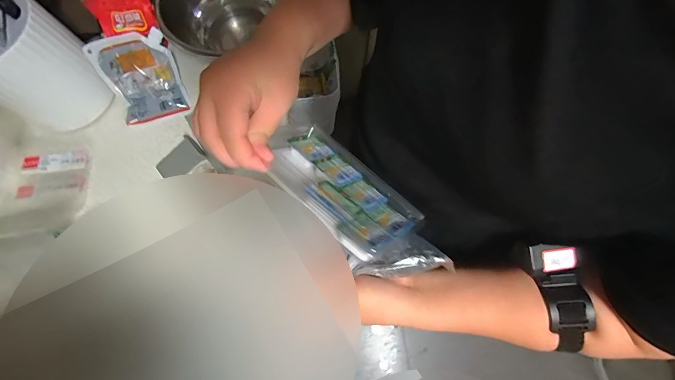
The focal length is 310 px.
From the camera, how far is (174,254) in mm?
640

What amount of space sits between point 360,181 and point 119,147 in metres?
0.592

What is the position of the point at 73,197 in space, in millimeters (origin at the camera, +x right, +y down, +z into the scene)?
(-514, 14, 611)

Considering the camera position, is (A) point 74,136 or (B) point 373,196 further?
(A) point 74,136

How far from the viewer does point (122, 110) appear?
2.188 ft

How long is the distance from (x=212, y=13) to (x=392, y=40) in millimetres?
575

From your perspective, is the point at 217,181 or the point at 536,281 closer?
the point at 536,281

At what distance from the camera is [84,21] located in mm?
631

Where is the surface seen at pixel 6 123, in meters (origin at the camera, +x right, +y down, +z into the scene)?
(-0.654, -0.132, 0.622)

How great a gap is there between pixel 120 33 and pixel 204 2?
0.617ft

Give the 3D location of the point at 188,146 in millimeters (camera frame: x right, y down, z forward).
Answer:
(-311, -91, 657)

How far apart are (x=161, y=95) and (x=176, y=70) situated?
2.40 inches

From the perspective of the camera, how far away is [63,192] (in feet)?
2.009

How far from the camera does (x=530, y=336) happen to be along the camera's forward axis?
0.958ft

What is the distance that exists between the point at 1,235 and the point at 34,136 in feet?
0.715

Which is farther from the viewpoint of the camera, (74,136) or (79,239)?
(74,136)

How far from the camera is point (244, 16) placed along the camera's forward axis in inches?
29.17

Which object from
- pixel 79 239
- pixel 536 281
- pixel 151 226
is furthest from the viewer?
pixel 151 226

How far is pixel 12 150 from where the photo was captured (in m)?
0.631

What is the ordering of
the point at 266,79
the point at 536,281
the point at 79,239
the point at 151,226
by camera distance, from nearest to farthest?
the point at 266,79 → the point at 536,281 → the point at 79,239 → the point at 151,226

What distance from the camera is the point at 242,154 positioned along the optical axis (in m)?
0.242

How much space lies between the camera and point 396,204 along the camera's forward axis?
321 millimetres

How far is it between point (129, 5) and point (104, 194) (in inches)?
14.33
